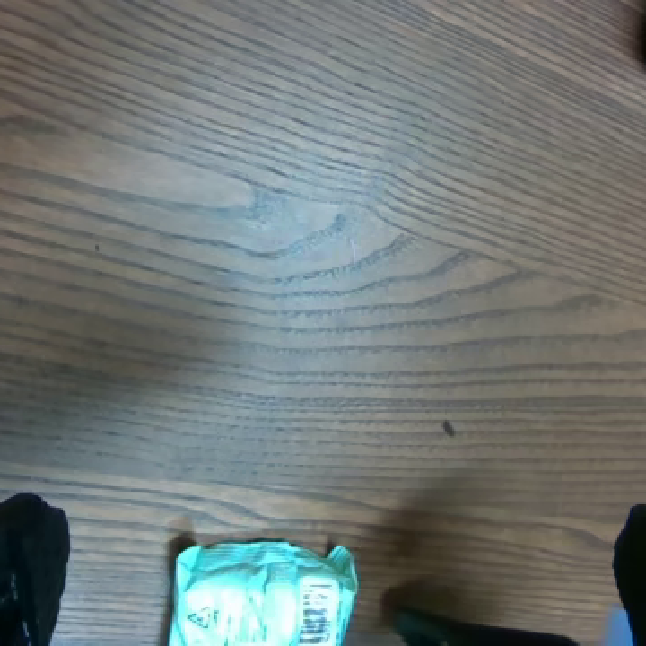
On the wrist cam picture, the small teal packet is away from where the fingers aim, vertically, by 13.1 cm down.
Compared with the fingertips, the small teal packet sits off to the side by 2.9 cm left.
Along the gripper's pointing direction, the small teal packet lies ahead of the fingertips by 9.3 cm.
